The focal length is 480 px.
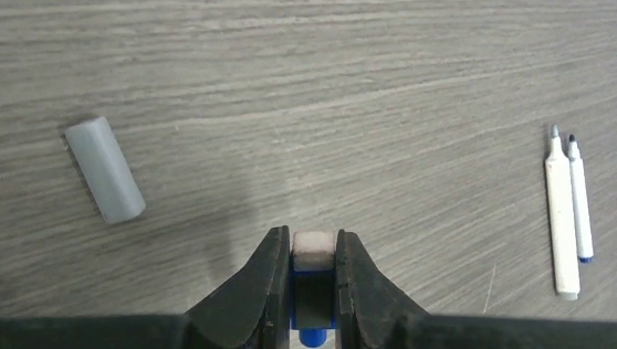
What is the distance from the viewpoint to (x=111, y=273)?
14.9 cm

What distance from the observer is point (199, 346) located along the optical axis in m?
0.041

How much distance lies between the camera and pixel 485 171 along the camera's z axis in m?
0.253

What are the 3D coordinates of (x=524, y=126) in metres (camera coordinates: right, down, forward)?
(0.124, -0.027, 0.271)

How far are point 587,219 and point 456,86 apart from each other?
0.149 meters

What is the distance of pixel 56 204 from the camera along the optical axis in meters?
0.139

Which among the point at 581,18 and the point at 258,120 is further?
the point at 581,18

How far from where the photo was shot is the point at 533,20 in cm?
27.1

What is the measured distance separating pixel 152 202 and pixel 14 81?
0.051 metres

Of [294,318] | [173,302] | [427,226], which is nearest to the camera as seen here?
[294,318]

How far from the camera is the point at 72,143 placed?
5.44 inches

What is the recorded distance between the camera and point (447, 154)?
23.5 centimetres

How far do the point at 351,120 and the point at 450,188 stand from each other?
2.83 inches

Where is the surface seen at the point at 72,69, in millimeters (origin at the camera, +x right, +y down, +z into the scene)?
(-68, -31, 140)

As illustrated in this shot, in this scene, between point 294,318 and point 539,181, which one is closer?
point 294,318

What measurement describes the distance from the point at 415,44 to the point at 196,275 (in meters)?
0.139

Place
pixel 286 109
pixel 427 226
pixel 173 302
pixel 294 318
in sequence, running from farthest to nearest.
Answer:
pixel 427 226
pixel 286 109
pixel 173 302
pixel 294 318

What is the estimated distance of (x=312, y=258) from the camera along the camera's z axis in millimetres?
127

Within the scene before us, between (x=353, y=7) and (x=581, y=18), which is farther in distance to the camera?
(x=581, y=18)

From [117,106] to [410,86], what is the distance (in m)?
0.128

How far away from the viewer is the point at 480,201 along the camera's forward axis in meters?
0.251

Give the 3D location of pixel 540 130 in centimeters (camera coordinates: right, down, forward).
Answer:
(13.7, -2.6, 28.0)

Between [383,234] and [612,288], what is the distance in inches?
9.56
